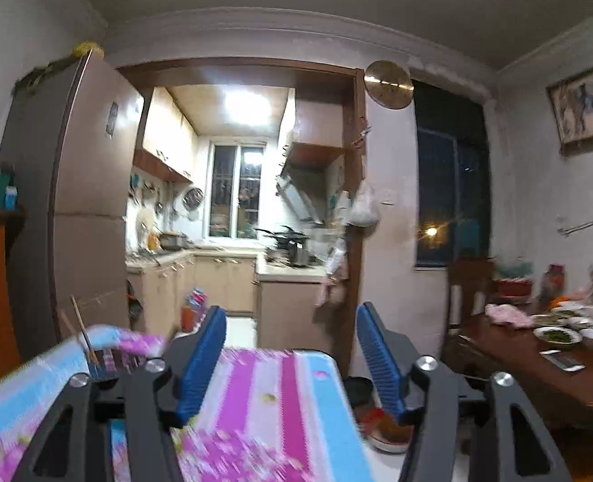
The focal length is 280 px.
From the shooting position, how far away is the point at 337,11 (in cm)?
139.2

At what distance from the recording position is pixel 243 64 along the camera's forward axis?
56.62 inches

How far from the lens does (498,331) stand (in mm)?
826

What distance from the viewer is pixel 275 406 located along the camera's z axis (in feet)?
1.613

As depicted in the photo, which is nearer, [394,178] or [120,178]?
[120,178]

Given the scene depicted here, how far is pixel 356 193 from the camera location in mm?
1532

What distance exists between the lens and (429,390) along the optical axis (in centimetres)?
6.6

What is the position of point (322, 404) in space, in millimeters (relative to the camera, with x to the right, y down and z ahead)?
(55, 341, 503)

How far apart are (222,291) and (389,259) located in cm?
221.2

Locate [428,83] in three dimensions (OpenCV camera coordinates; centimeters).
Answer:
(102.1, -121.4, 170.0)

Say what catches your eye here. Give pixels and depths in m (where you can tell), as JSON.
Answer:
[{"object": "bench", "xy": [318, 378], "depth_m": 0.615}, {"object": "dining table", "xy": [561, 373]}]

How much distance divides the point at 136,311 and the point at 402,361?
6.420 feet

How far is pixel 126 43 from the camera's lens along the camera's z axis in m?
1.295

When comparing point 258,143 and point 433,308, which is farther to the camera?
point 258,143

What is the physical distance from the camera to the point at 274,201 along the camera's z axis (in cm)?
371.7

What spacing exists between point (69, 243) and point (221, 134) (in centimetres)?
304.3

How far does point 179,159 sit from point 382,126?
2188 mm

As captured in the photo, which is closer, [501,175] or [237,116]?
[501,175]
